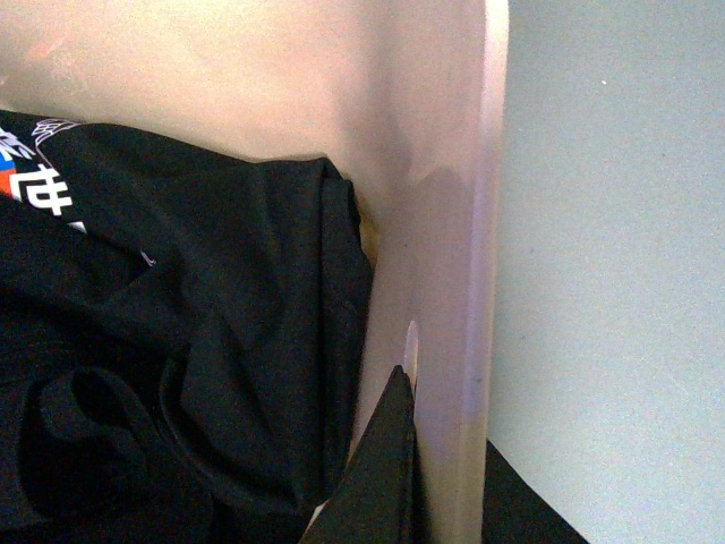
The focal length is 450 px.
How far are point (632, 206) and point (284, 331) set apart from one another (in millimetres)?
271

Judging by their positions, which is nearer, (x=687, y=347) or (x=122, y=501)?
(x=122, y=501)

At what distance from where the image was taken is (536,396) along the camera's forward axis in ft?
0.99

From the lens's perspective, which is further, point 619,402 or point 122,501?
point 619,402

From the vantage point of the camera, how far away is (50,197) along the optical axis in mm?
223

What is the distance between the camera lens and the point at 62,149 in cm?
21.6

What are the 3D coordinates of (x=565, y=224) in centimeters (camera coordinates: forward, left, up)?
(32.2, -14.5, 3.8)

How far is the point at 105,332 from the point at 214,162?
10.0 cm

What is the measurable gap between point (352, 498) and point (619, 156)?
1.141 feet

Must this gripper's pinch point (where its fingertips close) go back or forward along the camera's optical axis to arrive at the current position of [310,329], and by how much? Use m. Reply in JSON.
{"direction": "forward", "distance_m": 0.097}

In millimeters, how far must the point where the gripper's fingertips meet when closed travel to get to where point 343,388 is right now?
101

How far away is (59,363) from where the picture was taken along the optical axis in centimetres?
21.4

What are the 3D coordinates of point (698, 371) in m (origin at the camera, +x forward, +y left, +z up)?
(0.306, -0.230, -0.064)

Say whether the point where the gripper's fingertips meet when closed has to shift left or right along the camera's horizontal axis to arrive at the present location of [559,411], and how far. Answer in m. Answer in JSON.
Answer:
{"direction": "right", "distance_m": 0.125}

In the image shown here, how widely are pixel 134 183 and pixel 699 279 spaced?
0.36 metres

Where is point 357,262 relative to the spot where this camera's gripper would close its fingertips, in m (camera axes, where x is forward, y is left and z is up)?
(0.102, 0.010, 0.029)

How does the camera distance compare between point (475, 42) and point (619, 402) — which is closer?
point (475, 42)

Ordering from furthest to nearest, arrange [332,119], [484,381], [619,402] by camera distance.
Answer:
[619,402] → [332,119] → [484,381]

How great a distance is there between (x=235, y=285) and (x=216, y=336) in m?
0.03

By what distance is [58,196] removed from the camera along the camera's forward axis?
0.730 feet

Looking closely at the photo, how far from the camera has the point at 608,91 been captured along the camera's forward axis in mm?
337

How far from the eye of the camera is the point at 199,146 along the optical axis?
0.749 ft

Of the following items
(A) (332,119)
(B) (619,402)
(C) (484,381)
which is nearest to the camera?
(C) (484,381)

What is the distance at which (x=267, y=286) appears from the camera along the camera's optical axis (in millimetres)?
203

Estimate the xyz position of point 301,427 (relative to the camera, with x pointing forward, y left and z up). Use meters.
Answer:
(0.190, 0.026, -0.063)

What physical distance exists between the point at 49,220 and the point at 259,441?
6.02 inches

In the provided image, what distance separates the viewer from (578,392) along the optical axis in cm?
30.6
